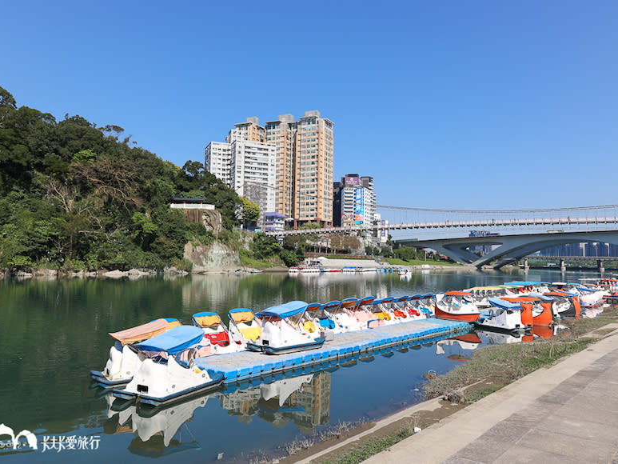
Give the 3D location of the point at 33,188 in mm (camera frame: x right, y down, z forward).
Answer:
(-36578, -5771, 57643)

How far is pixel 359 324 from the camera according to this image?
22984 millimetres

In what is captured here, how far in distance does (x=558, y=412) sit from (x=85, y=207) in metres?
60.3

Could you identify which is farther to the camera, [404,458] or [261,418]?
[261,418]

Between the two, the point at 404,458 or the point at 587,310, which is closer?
the point at 404,458

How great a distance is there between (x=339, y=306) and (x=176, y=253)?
4884 cm

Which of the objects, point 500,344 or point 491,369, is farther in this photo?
point 500,344

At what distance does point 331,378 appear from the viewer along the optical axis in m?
15.3

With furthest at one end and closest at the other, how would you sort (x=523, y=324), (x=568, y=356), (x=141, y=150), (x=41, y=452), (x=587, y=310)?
(x=141, y=150) > (x=587, y=310) > (x=523, y=324) > (x=568, y=356) > (x=41, y=452)

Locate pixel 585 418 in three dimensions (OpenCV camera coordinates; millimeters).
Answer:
(5420, 3643, 8230)

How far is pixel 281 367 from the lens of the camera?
15584 mm

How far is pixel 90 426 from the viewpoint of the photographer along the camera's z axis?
10.3m

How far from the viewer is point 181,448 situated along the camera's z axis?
935cm

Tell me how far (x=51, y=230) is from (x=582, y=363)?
5398cm

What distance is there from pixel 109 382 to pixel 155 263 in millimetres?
52267

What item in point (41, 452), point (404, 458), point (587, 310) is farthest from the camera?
point (587, 310)

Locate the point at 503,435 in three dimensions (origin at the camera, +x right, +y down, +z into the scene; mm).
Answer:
(3423, 3586, 7438)

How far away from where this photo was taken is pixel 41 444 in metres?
9.26

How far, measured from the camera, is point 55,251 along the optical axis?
5227 centimetres

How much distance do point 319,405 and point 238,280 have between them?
46951 millimetres

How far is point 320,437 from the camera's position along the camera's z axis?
9667mm

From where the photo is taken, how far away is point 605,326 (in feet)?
77.4

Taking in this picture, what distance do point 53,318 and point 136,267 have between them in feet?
124
